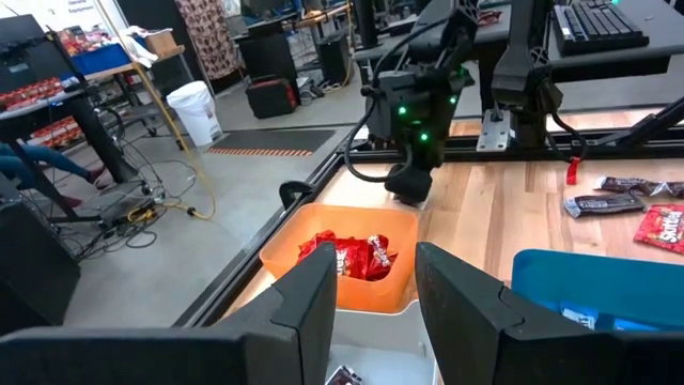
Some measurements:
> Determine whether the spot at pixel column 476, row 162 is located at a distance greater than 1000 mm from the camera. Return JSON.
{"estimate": false}
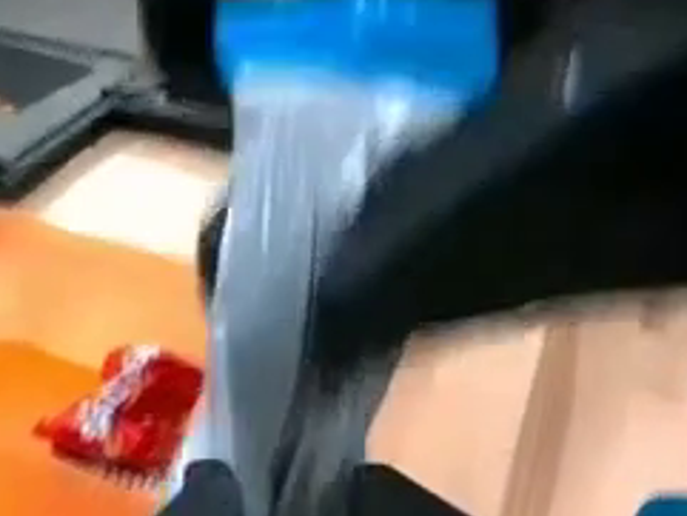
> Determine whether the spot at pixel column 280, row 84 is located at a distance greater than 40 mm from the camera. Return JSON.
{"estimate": true}
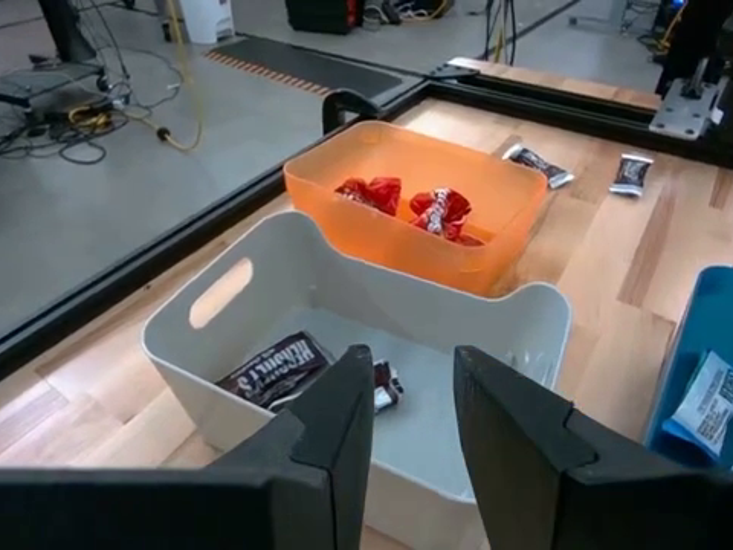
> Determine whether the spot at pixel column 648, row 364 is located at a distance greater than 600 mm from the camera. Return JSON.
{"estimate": false}
